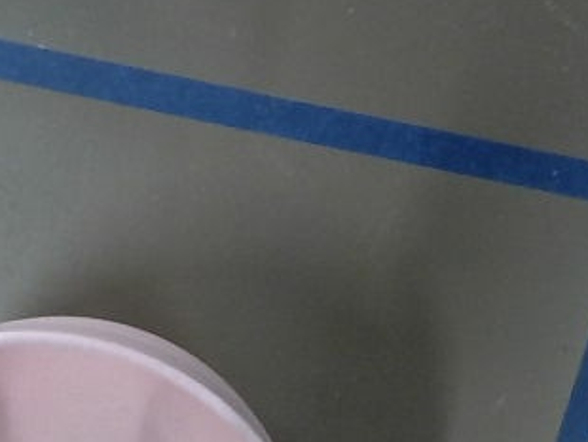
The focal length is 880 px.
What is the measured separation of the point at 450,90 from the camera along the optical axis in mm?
222

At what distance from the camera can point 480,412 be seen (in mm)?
242

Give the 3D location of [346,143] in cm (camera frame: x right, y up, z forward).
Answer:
(1.3, 2.0, 22.5)

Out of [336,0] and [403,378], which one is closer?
[336,0]

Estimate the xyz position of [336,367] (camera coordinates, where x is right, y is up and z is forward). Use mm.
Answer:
(12, -40, 239)

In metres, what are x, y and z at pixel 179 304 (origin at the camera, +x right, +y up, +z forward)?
(-0.031, -0.023, 0.235)

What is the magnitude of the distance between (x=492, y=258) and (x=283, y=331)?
58mm

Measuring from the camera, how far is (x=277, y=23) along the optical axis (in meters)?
0.219

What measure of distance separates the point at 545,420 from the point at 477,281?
44mm

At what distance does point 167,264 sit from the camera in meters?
0.232

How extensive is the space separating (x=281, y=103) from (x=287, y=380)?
0.075 metres

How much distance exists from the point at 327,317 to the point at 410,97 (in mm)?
62

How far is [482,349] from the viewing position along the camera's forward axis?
23.8cm

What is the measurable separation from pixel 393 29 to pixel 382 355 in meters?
0.086

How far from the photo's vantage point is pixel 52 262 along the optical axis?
9.16 inches

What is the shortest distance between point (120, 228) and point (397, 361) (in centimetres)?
8.3

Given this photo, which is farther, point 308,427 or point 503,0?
point 308,427

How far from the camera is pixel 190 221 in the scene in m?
0.230

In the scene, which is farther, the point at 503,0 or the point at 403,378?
the point at 403,378

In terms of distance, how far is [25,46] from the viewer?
220 millimetres

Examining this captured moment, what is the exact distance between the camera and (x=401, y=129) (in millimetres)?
225
